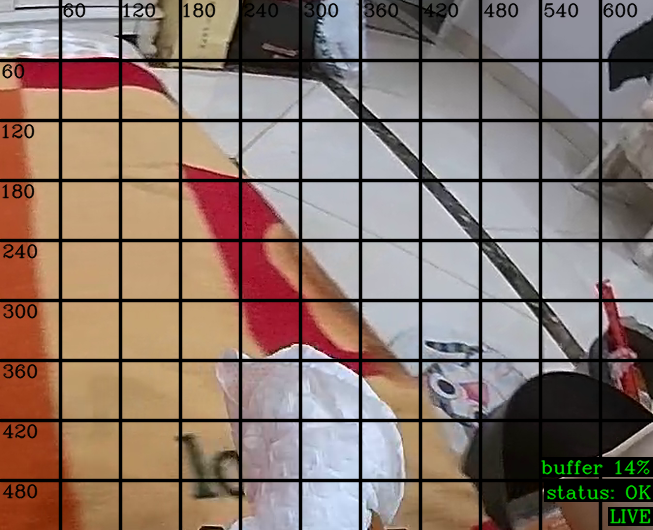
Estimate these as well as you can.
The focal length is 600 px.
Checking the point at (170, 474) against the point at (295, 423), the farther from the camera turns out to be the point at (170, 474).
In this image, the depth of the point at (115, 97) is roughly three hundred fifty-nine millimetres.
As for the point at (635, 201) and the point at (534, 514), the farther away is the point at (635, 201).
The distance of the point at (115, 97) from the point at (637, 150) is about one thousand nine hundred fifty-eight millimetres.
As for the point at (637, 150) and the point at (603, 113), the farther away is the point at (603, 113).
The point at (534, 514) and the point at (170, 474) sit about two hundred sixty-four millimetres from each other.
